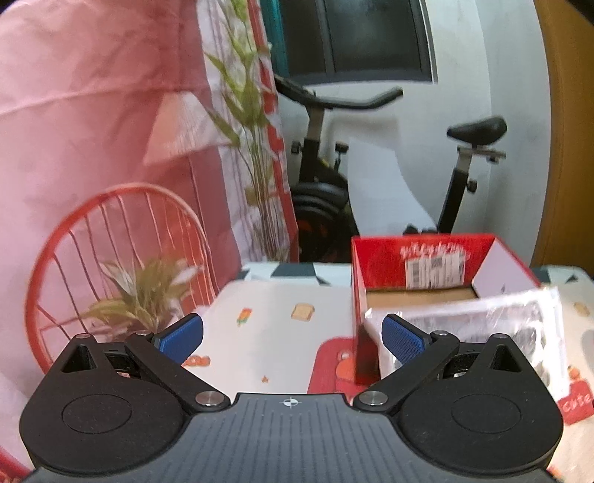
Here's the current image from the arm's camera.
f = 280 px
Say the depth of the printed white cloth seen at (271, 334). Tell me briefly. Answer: Somewhere near 0.489 metres.
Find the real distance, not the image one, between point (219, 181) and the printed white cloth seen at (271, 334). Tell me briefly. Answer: 0.343 metres or so.
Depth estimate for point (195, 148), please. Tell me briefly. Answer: About 0.496 metres from the camera.
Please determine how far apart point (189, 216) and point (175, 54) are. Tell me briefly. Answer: They're about 0.323 metres apart.
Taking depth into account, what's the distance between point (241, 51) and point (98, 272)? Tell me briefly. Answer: Looks like 0.652 metres.
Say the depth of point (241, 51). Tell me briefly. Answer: Looks like 0.602 metres.
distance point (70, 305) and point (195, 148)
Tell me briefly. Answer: They're about 0.368 metres apart.
